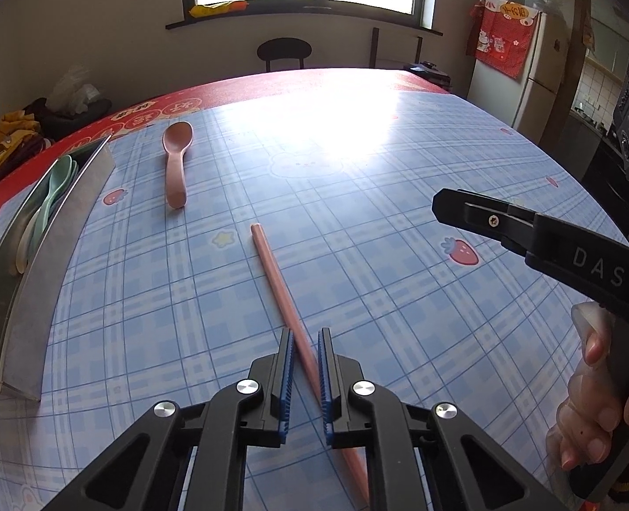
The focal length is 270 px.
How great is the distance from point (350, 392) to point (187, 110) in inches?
17.47

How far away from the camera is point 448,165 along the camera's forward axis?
0.254 metres

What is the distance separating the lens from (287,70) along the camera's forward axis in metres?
1.074

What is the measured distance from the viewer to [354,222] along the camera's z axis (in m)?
0.187

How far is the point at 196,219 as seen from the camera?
18.4cm

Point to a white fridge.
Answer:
[531, 61]

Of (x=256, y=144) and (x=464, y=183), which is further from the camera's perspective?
(x=256, y=144)

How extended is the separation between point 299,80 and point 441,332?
50.6 cm

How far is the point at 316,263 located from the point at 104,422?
0.509ft

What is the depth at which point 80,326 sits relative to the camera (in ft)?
0.399

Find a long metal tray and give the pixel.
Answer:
(42, 281)

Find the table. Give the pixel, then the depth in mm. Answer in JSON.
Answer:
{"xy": [394, 281], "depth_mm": 156}

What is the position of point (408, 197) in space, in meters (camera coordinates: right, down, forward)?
(0.077, -0.047, 0.209)

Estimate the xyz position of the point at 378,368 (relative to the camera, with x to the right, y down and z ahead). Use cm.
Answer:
(3.2, 5.5, 12.1)

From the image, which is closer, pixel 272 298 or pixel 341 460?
pixel 341 460

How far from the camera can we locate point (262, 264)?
0.525ft

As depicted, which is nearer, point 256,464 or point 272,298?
point 256,464

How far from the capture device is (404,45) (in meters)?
1.188

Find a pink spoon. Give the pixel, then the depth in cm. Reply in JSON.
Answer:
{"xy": [176, 162], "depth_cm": 20.5}

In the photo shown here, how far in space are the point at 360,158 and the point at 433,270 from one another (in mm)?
135

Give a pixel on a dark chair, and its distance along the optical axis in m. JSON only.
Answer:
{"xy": [283, 54], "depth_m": 0.976}

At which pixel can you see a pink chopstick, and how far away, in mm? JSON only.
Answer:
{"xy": [277, 283], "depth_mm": 147}

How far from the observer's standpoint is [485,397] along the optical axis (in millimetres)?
108
